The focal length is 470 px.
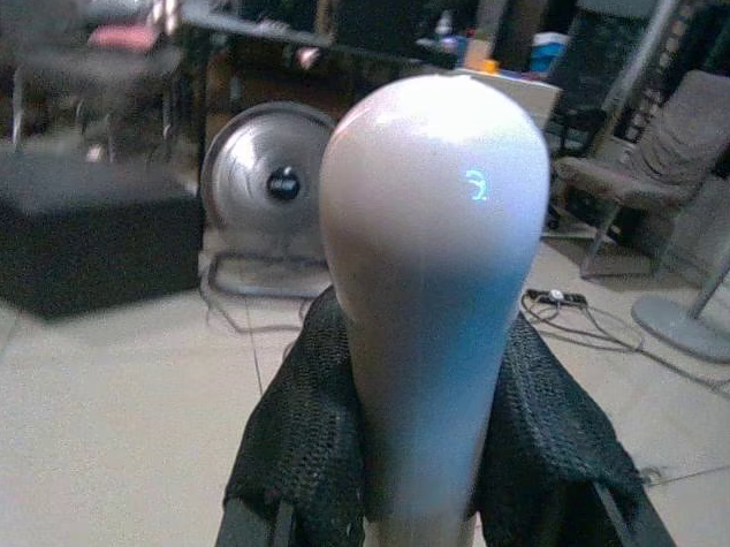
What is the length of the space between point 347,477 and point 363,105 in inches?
1.91

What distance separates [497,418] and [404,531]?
0.026 m

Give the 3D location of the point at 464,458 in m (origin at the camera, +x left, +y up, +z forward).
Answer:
(-0.014, -0.026, 0.065)

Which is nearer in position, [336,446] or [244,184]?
[336,446]

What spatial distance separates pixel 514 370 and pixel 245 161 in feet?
3.848

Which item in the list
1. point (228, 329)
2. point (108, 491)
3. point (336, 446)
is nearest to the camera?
point (336, 446)

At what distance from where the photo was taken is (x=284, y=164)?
1.173m

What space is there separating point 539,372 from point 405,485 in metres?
0.025

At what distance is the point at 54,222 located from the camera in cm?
92.3

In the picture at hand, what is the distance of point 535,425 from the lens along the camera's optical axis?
0.197 ft

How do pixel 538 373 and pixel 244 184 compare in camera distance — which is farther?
pixel 244 184

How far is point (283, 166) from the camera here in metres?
1.172

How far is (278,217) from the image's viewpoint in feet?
3.946

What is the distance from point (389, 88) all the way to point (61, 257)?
43.21 inches

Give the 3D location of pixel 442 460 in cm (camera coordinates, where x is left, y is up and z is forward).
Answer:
(-1.1, -2.6, 6.4)

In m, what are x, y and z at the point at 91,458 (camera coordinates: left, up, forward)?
(0.469, -0.318, 0.803)

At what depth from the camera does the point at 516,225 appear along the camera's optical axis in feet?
0.186

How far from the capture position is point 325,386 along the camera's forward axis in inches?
2.48

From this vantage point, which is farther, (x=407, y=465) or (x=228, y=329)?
(x=228, y=329)

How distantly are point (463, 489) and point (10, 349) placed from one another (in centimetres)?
114.1

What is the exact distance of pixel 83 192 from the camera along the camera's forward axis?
0.974 metres

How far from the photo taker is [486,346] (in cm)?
5.6

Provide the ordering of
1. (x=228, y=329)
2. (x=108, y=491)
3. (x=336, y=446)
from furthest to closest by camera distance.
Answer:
(x=228, y=329) > (x=108, y=491) > (x=336, y=446)
